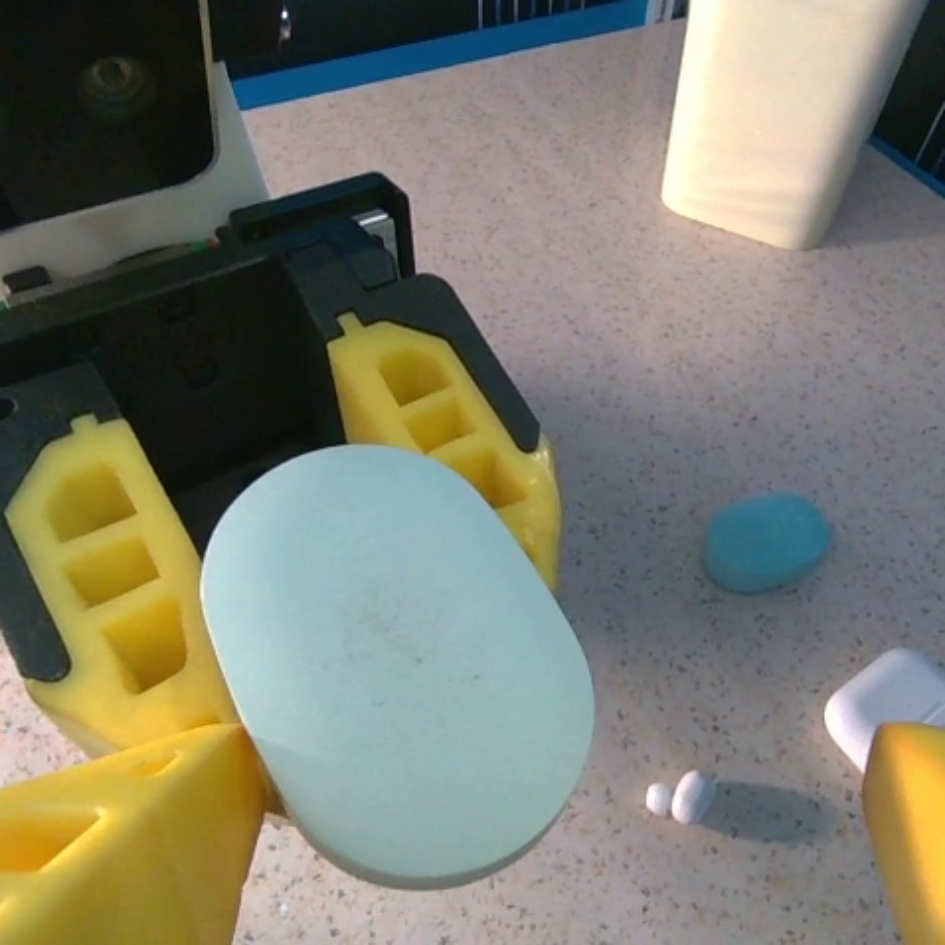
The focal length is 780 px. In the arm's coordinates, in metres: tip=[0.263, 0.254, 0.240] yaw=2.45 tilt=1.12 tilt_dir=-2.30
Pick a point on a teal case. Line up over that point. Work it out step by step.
Teal case: at (768, 542)
Spot straight below the gripper: (564, 765)
Error right in the picture ≈ 0.112 m
Error up in the picture ≈ 0.166 m
Picture right, in the arm's axes = (cos(yaw), sin(yaw)) = (cos(2.45), sin(2.45)) = (-0.770, 0.638)
Picture up, in the arm's axes = (-sin(yaw), cos(yaw)) = (-0.638, -0.770)
Move = error right × picture right + error up × picture up = 0.112 × (-0.770, 0.638) + 0.166 × (-0.638, -0.770) = (-0.192, -0.056) m
New position = tip + move = (0.263, 0.254) + (-0.192, -0.056) = (0.071, 0.198) m
Length of the move = √((-0.192)² + (-0.056)²) = 0.200 m
Lined up before moving (within 0.02 m)? 0.200 ≥ 0.02, so no
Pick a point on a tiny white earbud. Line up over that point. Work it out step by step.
Tiny white earbud: at (685, 797)
Spot straight below the gripper: (564, 765)
Error right in the picture ≈ 0.064 m
Error up in the picture ≈ 0.056 m, ignoring height (the point only appears below the landing spot because of the viewpoint)
Picture right, in the arm's axes = (cos(yaw), sin(yaw)) = (cos(2.45), sin(2.45)) = (-0.770, 0.638)
Picture up, in the arm's axes = (-sin(yaw), cos(yaw)) = (-0.638, -0.770)
Move = error right × picture right + error up × picture up = 0.064 × (-0.770, 0.638) + 0.056 × (-0.638, -0.770) = (-0.085, -0.002) m
New position = tip + move = (0.263, 0.254) + (-0.085, -0.002) = (0.178, 0.252) m
Length of the move = √((-0.085)² + (-0.002)²) = 0.085 m
Lined up before moving (within 0.02 m)? 0.085 ≥ 0.02, so no
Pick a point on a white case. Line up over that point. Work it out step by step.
White case: at (900, 702)
Spot straight below the gripper: (564, 765)
Error right in the picture ≈ 0.156 m
Error up in the picture ≈ 0.092 m
Picture right, in the arm's axes = (cos(yaw), sin(yaw)) = (cos(2.45), sin(2.45)) = (-0.770, 0.638)
Picture up, in the arm's axes = (-sin(yaw), cos(yaw)) = (-0.638, -0.770)
Move = error right × picture right + error up × picture up = 0.156 × (-0.770, 0.638) + 0.092 × (-0.638, -0.770) = (-0.179, 0.029) m
New position = tip + move = (0.263, 0.254) + (-0.179, 0.029) = (0.084, 0.283) m
Length of the move = √((-0.179)² + 0.029²) = 0.181 m
Lined up before moving (within 0.02 m)? 0.181 ≥ 0.02, so no
